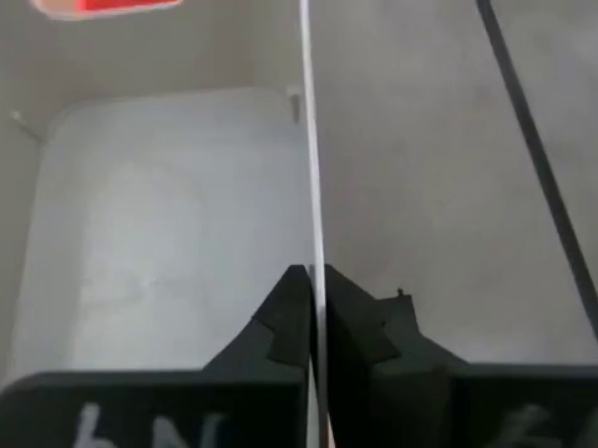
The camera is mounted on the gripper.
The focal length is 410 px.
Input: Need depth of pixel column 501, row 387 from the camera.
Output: 3.5 centimetres
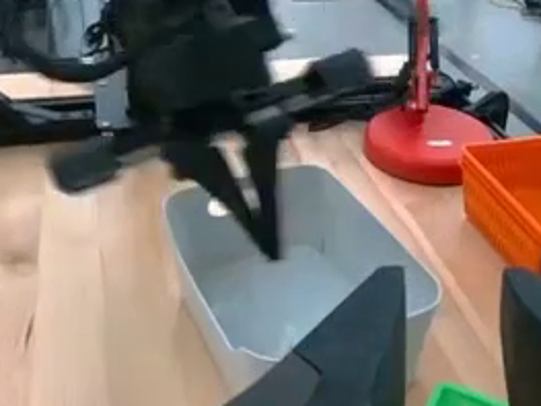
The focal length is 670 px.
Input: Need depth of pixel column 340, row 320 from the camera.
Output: 8.3 centimetres
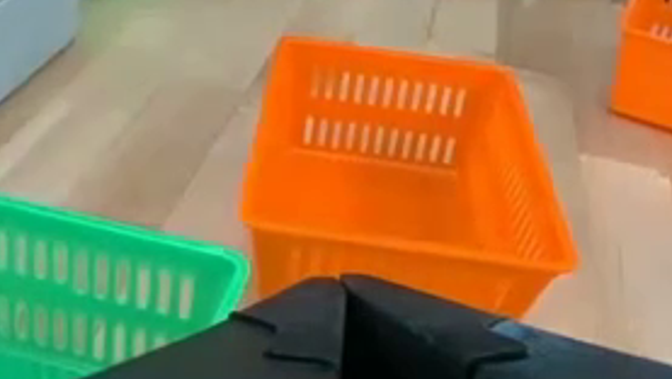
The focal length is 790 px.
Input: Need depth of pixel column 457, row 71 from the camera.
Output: 37.1 centimetres
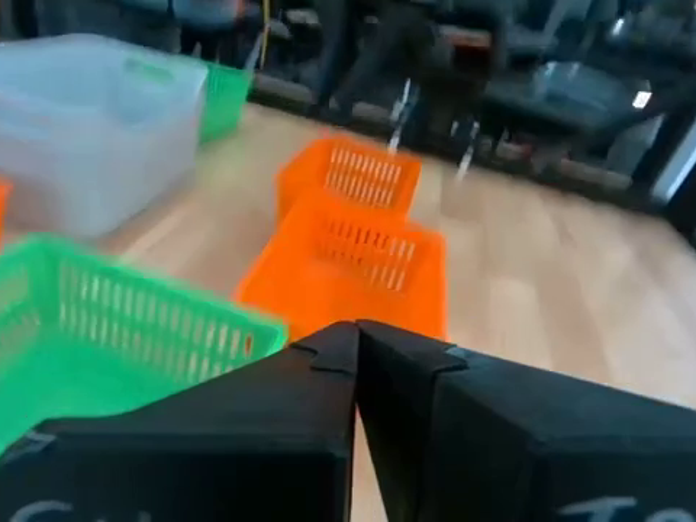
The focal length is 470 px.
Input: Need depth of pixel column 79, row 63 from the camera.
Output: 43.2 centimetres
